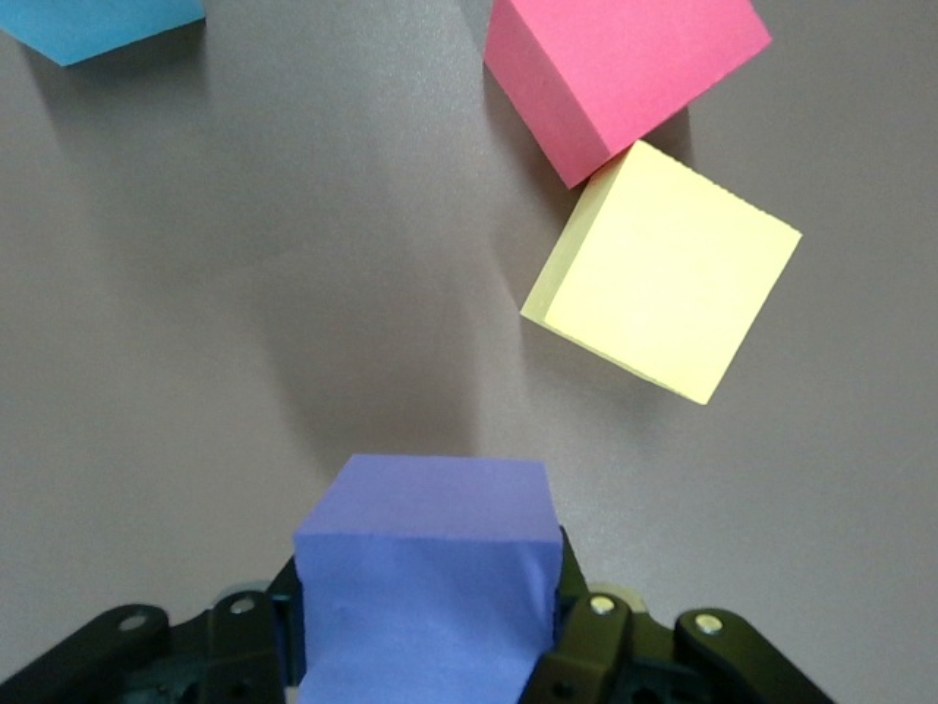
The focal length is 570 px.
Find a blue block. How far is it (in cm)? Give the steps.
Pixel: (431, 556)
Edges: (301, 579), (557, 579)
Size in the image = 557 - 301 = 256 px
Actual size ≈ 5.6 cm
Depth = focal length * actual size / size in the image = 570 * 5.6 / 256 = 12.5 cm
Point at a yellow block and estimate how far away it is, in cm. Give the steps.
Pixel: (663, 270)
Edges: (611, 361), (710, 183)
Size in the image = sqrt((710 - 611)^2 + (361 - 183)^2) = 204 px
Actual size ≈ 6.3 cm
Depth = focal length * actual size / size in the image = 570 * 6.3 / 204 = 17.6 cm
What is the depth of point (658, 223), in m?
0.176
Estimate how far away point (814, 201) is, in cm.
23.5
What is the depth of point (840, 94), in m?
0.230
